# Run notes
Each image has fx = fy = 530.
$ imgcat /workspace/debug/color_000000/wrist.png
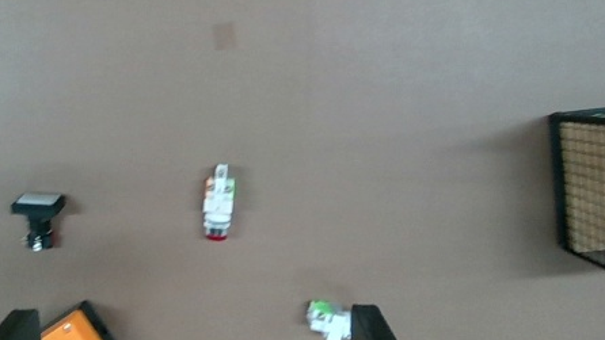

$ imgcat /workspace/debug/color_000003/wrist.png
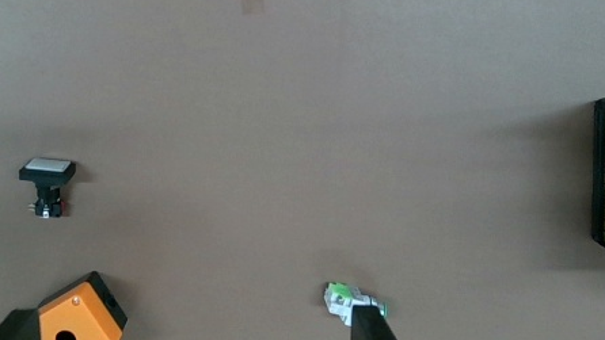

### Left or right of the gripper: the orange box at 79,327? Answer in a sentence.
In the photo, the orange box at 79,327 is found to the left of the gripper.

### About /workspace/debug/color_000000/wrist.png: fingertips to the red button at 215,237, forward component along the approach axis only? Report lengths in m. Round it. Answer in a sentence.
Ignoring sideways offset, the red button at 215,237 is ahead of the fingertips along the approach axis by 0.41 m.

